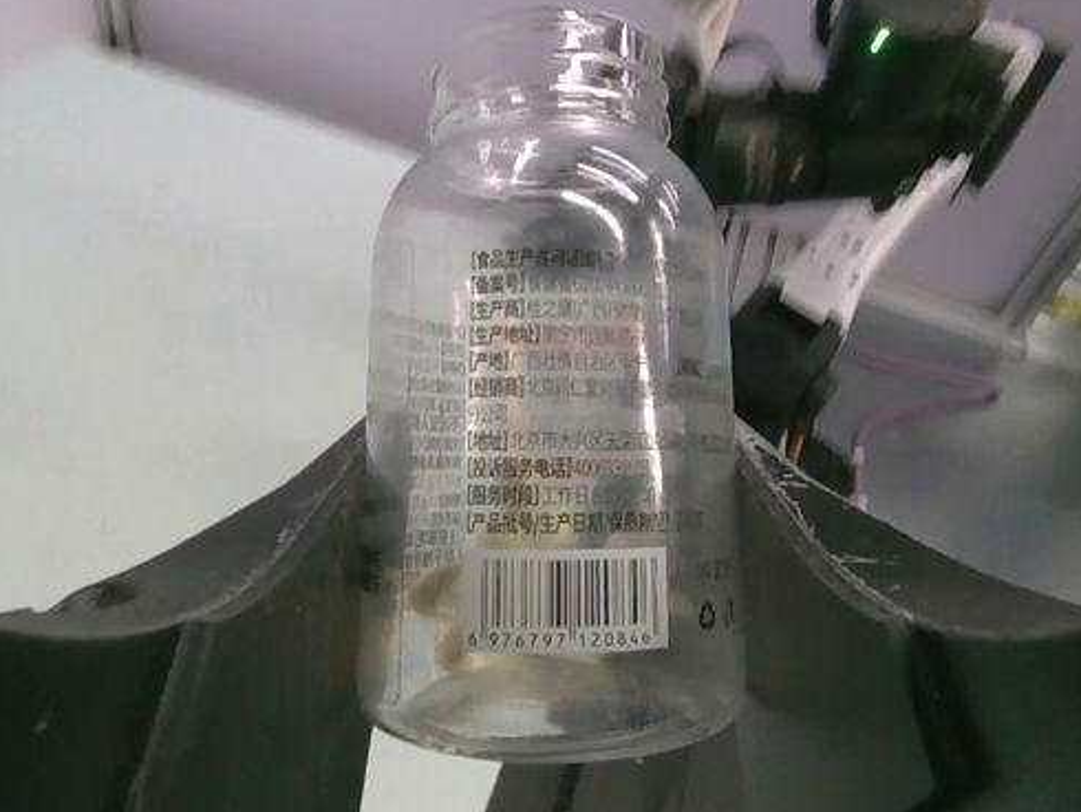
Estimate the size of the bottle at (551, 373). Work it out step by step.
Actual span ≈ 9.6 cm
Edges: (551, 7), (551, 760)
Span in pixels = 760 − 7 = 753 px
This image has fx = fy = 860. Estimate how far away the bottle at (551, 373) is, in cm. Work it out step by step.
Depth = focal length × actual span / span in pixels = 860 × 9.6 / 753 = 11.0 cm
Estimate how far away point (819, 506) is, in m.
0.101
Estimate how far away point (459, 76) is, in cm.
12.5
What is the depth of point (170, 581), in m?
0.079
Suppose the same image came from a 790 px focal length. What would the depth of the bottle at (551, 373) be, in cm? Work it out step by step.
Depth = focal length × actual span / span in pixels = 790 × 9.6 / 753 = 10.1 cm
